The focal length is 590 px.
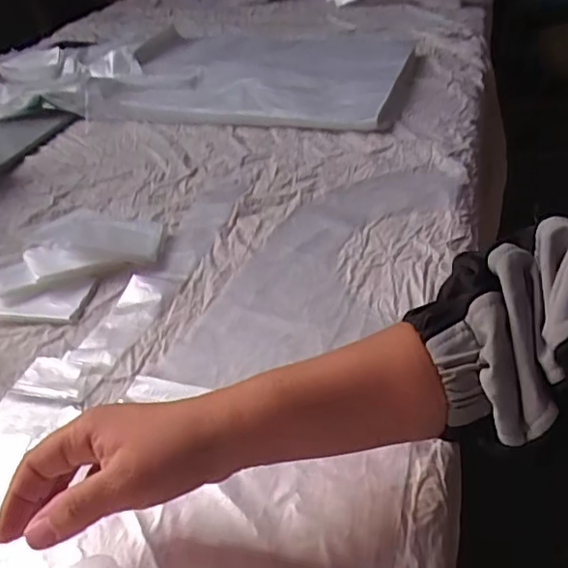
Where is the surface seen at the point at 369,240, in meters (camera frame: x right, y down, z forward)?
(0.086, -0.044, 0.587)

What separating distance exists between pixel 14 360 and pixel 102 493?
26.4cm

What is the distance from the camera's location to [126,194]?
27.83 inches

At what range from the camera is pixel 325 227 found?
1.995 ft

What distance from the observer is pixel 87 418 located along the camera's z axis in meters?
0.31

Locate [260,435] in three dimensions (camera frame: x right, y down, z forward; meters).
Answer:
(-0.012, 0.079, 0.307)

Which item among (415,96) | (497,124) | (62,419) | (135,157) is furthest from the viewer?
(497,124)

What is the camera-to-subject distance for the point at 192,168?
2.410 ft

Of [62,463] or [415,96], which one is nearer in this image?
[62,463]

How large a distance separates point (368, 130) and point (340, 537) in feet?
1.84

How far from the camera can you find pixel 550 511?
0.49 meters

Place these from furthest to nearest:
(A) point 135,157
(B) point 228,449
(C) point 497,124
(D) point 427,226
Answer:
1. (C) point 497,124
2. (A) point 135,157
3. (D) point 427,226
4. (B) point 228,449

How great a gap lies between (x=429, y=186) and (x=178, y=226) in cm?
28.0

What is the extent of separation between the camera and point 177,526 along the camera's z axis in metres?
0.37

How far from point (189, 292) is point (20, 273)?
172 mm

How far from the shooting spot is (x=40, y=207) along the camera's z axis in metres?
0.70

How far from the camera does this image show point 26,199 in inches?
28.48

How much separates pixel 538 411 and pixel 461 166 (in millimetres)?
433

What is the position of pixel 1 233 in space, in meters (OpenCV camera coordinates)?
(-0.324, -0.058, 0.671)

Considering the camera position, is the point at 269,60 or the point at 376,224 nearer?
the point at 376,224

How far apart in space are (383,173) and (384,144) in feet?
0.23

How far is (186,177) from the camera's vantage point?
0.72 meters

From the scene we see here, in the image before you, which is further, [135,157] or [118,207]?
[135,157]
